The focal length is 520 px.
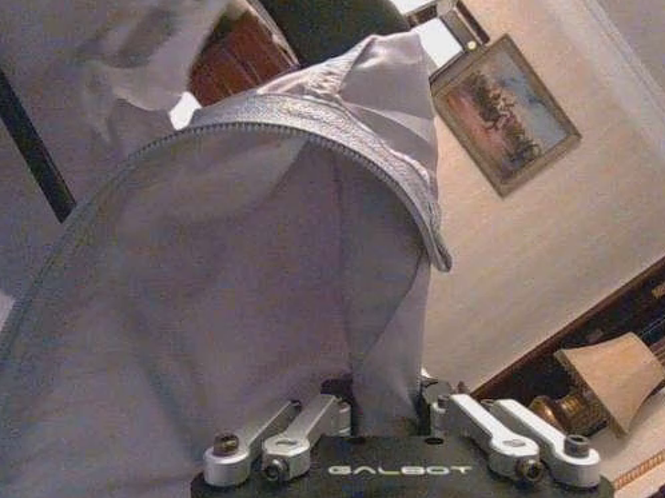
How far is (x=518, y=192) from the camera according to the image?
11.276ft

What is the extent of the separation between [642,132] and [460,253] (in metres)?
1.393

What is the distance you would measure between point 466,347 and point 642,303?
1180 millimetres

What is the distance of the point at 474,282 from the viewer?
356.1 centimetres

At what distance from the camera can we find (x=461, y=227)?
3.522m

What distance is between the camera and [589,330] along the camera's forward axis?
3349 mm

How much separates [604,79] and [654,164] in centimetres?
64.6

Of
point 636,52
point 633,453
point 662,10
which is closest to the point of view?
point 633,453

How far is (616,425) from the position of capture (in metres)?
2.069

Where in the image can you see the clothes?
(271, 334)

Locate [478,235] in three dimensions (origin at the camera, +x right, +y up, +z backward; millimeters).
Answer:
(994, 89, -3513)

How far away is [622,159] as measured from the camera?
3.319 metres

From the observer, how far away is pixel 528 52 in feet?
10.852

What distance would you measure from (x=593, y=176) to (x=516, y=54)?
3.087 feet

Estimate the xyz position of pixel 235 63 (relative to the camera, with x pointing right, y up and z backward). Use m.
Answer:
(-0.551, 1.062, -3.058)

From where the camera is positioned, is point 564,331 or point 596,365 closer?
point 596,365

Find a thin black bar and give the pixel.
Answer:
(3, 95)

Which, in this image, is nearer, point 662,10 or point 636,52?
point 662,10

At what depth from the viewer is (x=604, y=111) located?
329.4 centimetres
